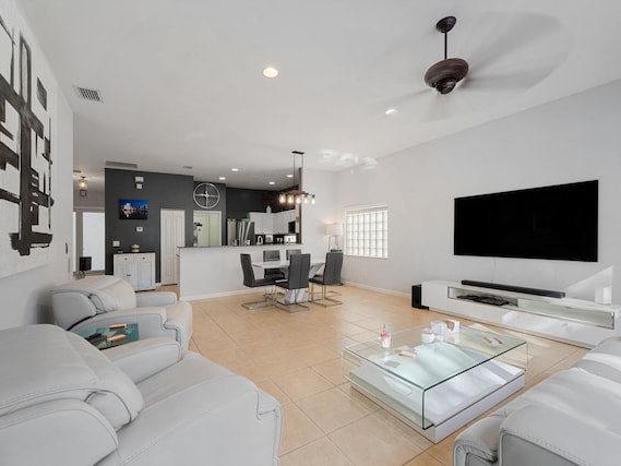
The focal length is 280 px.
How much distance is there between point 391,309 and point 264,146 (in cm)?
359

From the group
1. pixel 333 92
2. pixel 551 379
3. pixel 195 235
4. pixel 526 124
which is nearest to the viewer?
pixel 551 379

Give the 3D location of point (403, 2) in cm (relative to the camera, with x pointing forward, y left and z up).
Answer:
(198, -65, 162)

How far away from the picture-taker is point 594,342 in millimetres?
3093

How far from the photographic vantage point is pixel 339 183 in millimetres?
7067

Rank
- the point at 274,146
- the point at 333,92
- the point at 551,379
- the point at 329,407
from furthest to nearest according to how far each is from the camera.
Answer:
the point at 274,146, the point at 333,92, the point at 329,407, the point at 551,379

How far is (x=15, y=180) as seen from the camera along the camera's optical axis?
4.91 feet

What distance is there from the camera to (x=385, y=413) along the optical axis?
6.59 ft

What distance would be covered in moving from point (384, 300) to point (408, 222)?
1566 mm

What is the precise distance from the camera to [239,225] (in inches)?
322

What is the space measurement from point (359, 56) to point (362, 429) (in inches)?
117

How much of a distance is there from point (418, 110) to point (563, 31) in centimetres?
149

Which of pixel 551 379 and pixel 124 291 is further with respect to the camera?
pixel 124 291

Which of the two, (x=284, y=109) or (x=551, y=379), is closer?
(x=551, y=379)

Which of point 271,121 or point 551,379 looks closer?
point 551,379

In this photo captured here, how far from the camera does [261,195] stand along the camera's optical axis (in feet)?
31.4

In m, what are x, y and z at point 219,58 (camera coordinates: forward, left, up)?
(2.49, 0.84, 1.60)

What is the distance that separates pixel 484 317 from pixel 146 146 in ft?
19.9

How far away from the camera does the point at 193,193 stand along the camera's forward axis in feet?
25.1

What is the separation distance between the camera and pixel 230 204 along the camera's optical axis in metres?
8.98

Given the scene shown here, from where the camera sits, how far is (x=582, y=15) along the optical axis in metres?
2.19

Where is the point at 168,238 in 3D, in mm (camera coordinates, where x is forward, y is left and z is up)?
(6978, 3689, -141)

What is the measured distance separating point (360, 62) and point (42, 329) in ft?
9.75
